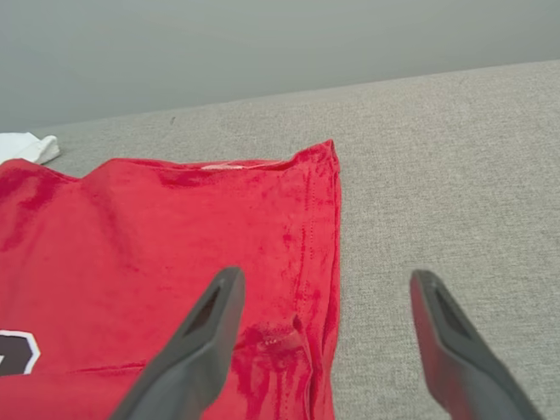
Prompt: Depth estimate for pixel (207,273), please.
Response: I'd estimate 8.9 in.

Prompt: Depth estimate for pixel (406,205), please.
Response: I'd estimate 9.5 in.

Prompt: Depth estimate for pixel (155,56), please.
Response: I'd estimate 23.5 in.

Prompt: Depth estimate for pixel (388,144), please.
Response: I'd estimate 11.5 in.

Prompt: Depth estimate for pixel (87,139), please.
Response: I'd estimate 15.1 in.

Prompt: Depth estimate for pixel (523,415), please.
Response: I'd estimate 2.5 in.

